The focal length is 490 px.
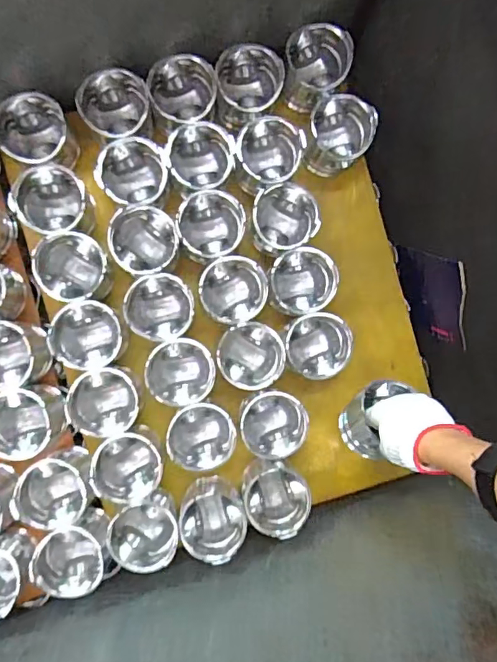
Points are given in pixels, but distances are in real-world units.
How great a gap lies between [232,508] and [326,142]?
544 millimetres

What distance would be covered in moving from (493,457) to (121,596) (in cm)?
56.2

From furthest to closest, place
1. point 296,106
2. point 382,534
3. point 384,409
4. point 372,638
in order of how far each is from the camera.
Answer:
point 296,106 → point 382,534 → point 384,409 → point 372,638

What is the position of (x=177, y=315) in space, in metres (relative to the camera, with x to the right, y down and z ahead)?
(-0.101, -0.022, 0.703)

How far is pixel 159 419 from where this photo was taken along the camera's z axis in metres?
0.729

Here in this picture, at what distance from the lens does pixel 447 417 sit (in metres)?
0.542

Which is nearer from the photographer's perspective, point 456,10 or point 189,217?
point 456,10

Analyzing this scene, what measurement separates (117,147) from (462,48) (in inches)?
16.84

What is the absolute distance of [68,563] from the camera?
2.215 ft

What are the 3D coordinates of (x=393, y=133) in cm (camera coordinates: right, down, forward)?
(20.7, -28.2, 69.8)

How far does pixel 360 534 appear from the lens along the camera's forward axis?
2.206ft

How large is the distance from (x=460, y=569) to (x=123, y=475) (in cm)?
44.2

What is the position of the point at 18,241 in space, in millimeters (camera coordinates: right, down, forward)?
(-333, -130, 711)

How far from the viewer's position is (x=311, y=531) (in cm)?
71.8

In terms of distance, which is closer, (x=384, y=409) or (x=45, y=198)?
(x=384, y=409)

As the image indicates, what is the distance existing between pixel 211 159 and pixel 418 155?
28.7cm

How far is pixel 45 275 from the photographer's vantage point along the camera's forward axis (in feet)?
2.184

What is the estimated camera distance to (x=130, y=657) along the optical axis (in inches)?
22.01

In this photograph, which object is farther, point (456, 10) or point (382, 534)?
point (382, 534)

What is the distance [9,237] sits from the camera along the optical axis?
0.706 meters

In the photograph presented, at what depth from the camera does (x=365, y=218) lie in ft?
2.475

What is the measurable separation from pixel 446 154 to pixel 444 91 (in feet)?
0.246

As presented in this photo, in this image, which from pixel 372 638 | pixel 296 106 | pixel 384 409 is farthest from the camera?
pixel 296 106
